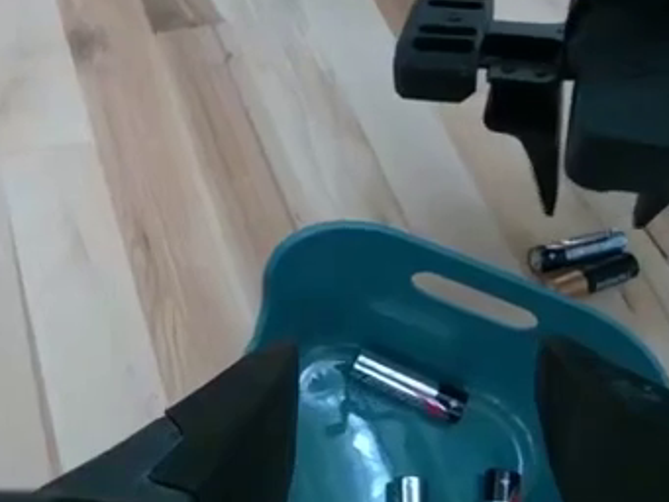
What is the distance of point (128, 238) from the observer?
0.960 feet

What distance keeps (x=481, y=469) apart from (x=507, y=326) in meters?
0.07

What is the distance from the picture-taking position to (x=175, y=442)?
69mm

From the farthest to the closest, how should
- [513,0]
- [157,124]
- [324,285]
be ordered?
[513,0] > [157,124] > [324,285]

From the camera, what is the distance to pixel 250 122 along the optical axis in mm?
331

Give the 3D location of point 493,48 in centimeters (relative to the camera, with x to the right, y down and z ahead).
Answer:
(6.3, -8.0, 24.9)

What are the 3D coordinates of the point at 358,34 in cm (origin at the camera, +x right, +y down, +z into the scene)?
(1.4, -12.6, 36.9)

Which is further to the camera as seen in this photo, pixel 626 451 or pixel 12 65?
pixel 12 65

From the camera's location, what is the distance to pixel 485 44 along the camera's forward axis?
24.9 centimetres

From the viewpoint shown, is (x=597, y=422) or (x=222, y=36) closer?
(x=597, y=422)

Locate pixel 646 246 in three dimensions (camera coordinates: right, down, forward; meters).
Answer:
(0.164, -0.003, 0.328)

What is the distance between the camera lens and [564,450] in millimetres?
92

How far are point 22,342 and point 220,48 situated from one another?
184mm

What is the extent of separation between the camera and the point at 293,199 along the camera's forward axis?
1.029ft

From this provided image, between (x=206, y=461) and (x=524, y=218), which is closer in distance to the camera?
(x=206, y=461)

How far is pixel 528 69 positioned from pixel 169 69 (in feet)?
0.62

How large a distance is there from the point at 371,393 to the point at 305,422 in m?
0.03

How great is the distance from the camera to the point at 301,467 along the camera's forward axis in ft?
0.83

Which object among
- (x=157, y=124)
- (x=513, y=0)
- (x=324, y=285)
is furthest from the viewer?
(x=513, y=0)

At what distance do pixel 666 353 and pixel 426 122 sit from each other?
0.17m

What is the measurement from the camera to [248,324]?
0.923 ft

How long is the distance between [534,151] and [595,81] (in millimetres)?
86

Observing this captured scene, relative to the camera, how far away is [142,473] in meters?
0.06
